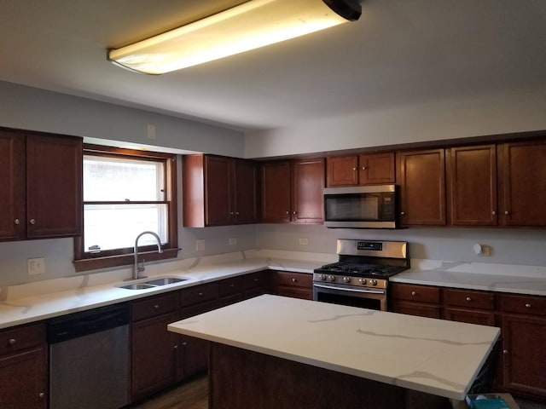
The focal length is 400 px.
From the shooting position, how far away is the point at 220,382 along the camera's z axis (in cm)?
216

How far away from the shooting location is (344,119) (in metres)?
3.91

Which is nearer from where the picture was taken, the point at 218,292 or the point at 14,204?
the point at 14,204

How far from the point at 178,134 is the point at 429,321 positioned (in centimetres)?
270

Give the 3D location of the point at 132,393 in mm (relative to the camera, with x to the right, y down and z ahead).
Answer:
(-1040, 1400, 2967)

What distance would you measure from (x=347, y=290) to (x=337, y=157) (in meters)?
1.38

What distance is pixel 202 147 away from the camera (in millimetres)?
4027

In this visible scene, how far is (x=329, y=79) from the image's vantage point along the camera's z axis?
266 cm

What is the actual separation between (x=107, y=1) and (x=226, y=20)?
0.48 m

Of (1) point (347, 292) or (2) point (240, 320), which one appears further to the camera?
(1) point (347, 292)

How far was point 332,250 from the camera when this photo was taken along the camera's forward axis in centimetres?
453

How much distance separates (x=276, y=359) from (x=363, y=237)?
2.58 metres

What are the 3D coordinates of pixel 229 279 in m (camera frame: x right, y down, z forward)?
(-0.42, 0.72, 3.83)

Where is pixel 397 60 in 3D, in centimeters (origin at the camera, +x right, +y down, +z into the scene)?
(72, -83, 232)

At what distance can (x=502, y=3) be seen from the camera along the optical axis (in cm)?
167

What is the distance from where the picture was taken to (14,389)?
2330mm

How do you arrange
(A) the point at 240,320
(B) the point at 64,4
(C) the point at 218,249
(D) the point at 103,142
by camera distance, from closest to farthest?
(B) the point at 64,4, (A) the point at 240,320, (D) the point at 103,142, (C) the point at 218,249

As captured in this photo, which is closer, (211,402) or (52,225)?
(211,402)

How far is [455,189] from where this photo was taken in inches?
139

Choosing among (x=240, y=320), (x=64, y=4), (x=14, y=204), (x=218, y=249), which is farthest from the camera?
(x=218, y=249)

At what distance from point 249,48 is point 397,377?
5.25 ft

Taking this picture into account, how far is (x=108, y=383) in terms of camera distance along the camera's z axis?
9.26ft

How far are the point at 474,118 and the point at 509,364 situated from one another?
1.94 metres
